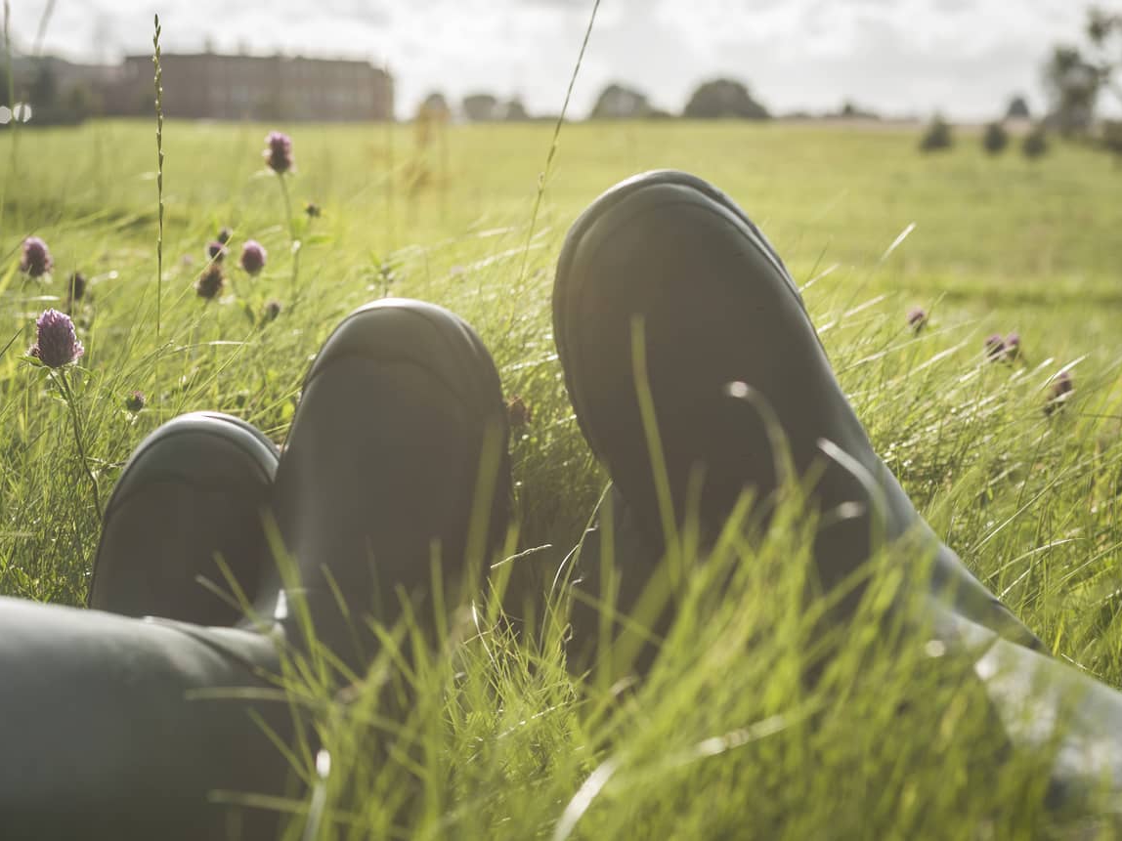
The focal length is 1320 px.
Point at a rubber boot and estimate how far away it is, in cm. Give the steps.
Pixel: (692, 363)
Edge pixels: (581, 220), (1033, 646)
Span in pixels = √((1033 − 581)² + (646 − 220)²) = 621 px
Physical span ≈ 25.0 cm
Distance from the camera = focal length × physical span / span in pixels = 1320 × 25.0 / 621 = 53.1 cm
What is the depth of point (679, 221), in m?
0.55
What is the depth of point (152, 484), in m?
0.53
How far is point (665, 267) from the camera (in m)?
0.55
